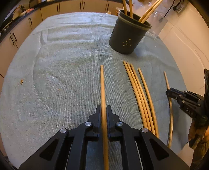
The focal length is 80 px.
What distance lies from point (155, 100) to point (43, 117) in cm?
23.0

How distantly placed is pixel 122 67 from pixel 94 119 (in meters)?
0.131

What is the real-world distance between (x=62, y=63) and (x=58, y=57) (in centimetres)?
2.5

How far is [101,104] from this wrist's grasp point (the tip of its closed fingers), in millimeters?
8

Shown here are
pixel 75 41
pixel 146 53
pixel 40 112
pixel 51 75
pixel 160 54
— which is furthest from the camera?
pixel 160 54

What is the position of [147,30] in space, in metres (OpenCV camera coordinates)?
(0.250, -0.320, 0.325)

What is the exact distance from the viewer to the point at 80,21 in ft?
0.771

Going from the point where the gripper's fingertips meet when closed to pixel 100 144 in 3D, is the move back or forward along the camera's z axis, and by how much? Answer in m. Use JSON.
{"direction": "back", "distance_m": 0.025}

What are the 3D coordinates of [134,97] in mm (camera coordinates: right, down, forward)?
(60, 20, 150)

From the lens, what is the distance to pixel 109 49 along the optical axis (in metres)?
0.188

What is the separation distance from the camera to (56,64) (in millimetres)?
143

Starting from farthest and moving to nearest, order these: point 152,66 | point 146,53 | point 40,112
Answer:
point 146,53, point 152,66, point 40,112

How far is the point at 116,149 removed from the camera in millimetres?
105

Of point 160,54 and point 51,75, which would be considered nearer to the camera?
point 51,75

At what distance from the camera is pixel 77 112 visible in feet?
0.393

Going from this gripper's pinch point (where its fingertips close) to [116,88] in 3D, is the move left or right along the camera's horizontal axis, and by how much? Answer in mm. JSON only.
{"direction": "right", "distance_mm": 24}

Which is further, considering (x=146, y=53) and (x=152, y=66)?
(x=146, y=53)

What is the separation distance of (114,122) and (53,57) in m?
0.180

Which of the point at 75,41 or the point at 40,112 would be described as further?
the point at 75,41

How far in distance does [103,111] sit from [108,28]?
10.93 inches

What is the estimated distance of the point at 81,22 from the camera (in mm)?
230

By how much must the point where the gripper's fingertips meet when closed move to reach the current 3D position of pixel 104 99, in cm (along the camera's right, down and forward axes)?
(0.0, -1.5, 0.4)

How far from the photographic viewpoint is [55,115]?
4.29 inches

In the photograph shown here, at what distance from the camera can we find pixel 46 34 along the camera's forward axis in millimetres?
176

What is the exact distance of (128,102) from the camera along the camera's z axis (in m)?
0.143

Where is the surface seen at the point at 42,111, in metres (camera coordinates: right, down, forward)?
(-0.106, 0.043, 0.105)

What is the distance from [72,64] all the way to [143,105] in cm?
16.3
